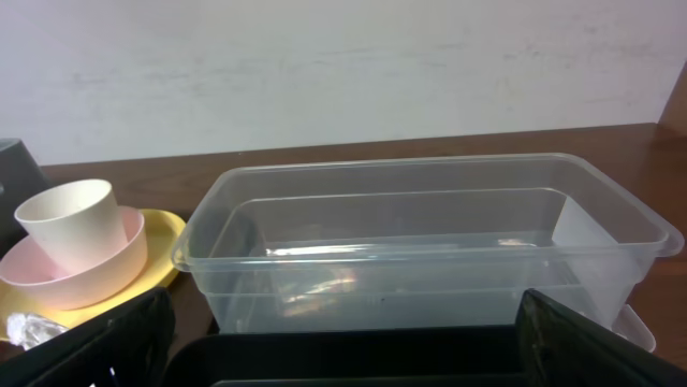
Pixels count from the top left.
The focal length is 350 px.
Is the pale pink bowl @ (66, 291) rightward of where the gripper currently is?
[1] No
[2] Yes
1
How far ahead of the fingertips, along the gripper's axis, is the pale pink bowl?
[1] 24.3 cm
[2] 15.7 cm
2
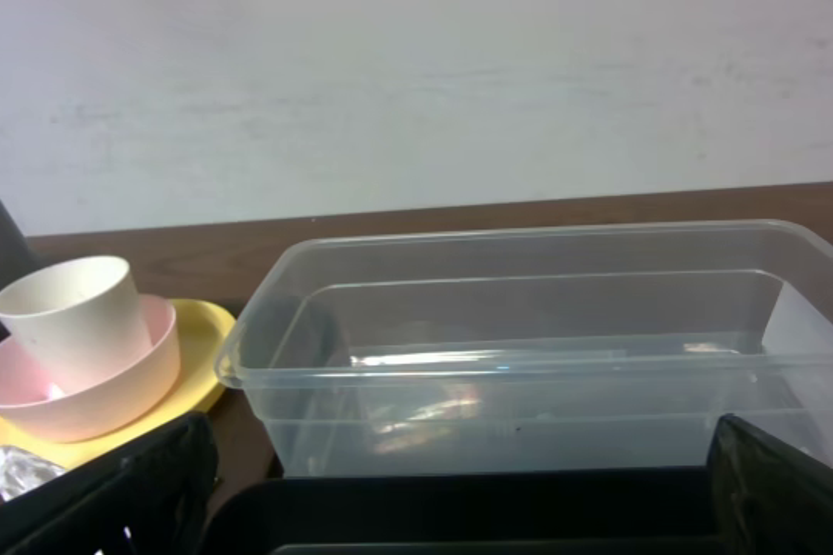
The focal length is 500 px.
Is the pale pink bowl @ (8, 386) rightward of where the gripper currently is?
[1] No
[2] Yes
1
How far ahead of the fingertips, along the gripper's axis, is the pale pink bowl?
[1] 3.7 cm
[2] 1.7 cm
[3] 8.1 cm
[4] 17.8 cm
4
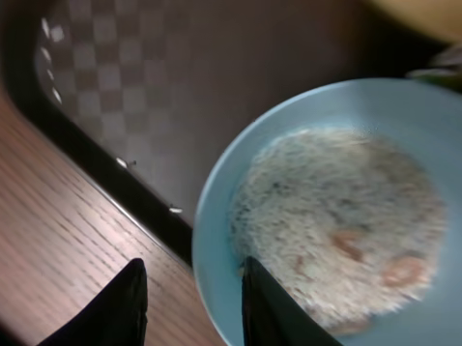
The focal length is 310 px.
Is the bowl @ (443, 129) rightward of where the gripper currently is?
[1] No
[2] Yes
2
How far ahead of the fingertips, along the gripper's axis, is the bowl @ (443, 129)?
[1] 4.2 cm
[2] 19.5 cm
[3] 9.0 cm
1
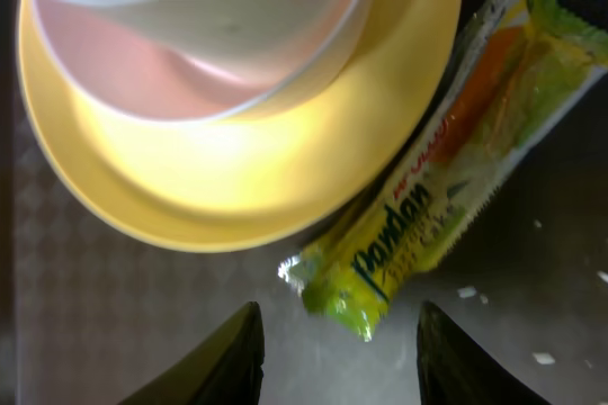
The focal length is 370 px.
Is the plate @ (209, 186) rightward of where the gripper currently is?
[1] Yes
[2] No
2
How far ahead of the fingertips, along the gripper's axis, is the plate @ (209, 186)?
[1] 4.5 cm
[2] 7.5 cm
2
